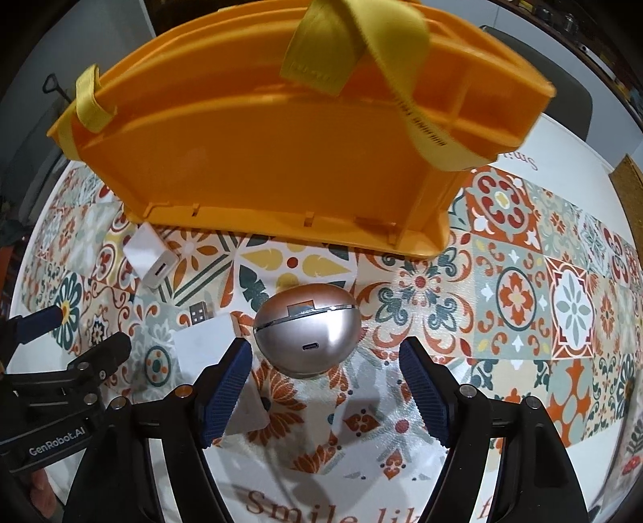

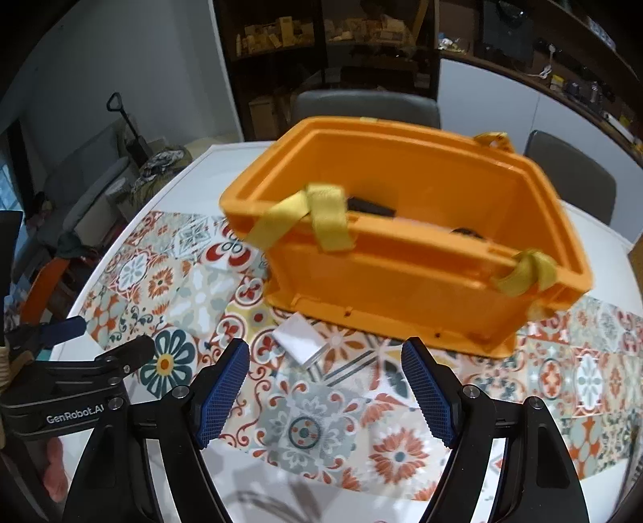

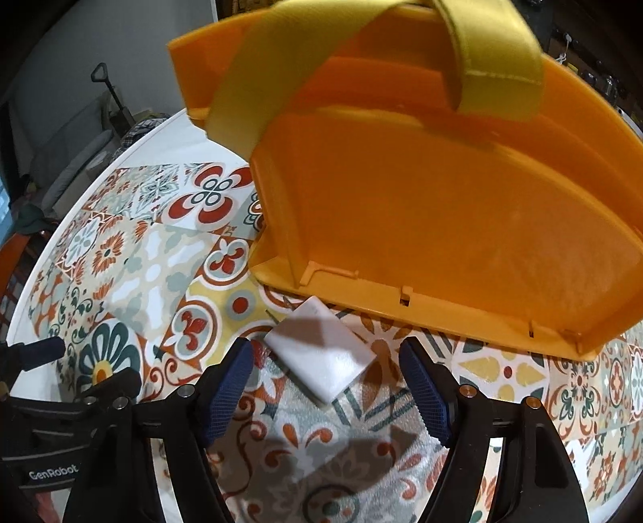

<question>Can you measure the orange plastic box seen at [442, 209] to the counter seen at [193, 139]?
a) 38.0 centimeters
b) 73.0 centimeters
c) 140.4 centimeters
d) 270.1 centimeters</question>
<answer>a</answer>
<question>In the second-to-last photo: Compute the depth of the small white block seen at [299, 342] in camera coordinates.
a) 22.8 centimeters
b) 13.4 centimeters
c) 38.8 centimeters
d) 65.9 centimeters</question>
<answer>a</answer>
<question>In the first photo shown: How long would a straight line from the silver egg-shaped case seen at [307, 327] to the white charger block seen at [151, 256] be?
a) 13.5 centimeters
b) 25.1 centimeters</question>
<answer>a</answer>
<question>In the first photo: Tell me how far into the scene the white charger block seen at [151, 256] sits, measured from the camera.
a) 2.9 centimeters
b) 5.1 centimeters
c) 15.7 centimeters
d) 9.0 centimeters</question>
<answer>c</answer>
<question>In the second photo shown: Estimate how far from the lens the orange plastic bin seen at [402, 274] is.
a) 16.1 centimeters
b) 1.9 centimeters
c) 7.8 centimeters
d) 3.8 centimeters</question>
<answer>a</answer>
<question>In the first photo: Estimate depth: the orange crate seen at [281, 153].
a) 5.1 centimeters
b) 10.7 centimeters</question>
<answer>b</answer>
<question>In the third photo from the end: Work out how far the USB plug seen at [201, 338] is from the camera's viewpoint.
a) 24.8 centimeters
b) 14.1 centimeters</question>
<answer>b</answer>
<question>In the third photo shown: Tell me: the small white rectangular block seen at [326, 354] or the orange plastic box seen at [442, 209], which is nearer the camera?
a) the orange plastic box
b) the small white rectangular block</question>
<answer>a</answer>
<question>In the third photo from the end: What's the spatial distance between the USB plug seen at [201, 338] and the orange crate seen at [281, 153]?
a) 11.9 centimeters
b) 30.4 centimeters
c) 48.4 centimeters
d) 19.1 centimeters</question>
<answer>a</answer>
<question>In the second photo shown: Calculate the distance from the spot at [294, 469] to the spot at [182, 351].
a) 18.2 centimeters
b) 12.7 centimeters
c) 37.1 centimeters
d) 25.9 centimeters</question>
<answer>a</answer>
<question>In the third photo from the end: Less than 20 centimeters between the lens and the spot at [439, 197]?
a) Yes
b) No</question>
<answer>a</answer>
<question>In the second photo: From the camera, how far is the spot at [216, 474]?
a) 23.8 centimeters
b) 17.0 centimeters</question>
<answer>b</answer>
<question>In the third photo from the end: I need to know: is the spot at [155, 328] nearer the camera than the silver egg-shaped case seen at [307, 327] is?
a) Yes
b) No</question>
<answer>b</answer>
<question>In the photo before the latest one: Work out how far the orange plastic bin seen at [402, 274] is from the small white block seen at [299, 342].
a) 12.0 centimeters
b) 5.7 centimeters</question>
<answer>a</answer>
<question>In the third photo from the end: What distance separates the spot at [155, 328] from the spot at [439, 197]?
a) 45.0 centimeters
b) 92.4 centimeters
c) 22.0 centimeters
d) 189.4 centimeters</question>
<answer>c</answer>
